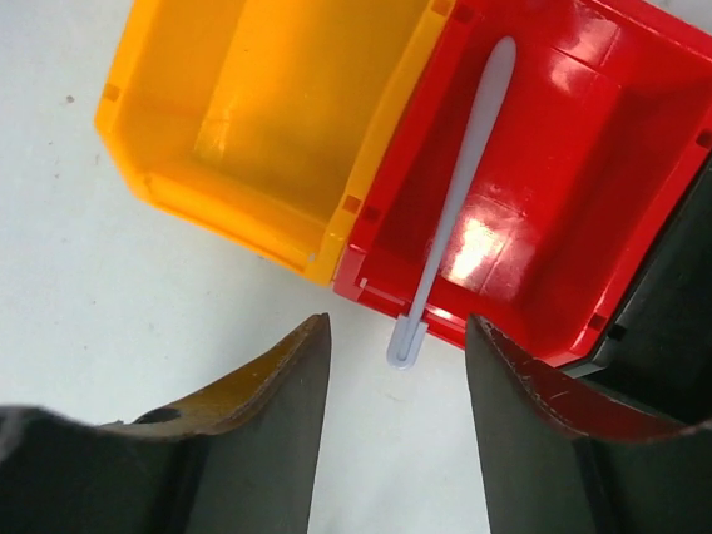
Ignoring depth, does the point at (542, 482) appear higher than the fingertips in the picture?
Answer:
no
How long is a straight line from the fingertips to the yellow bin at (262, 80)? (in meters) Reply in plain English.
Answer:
approx 0.193 metres
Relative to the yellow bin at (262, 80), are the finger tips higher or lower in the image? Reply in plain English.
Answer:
In the image, the finger tips appear lower than the yellow bin at (262, 80).
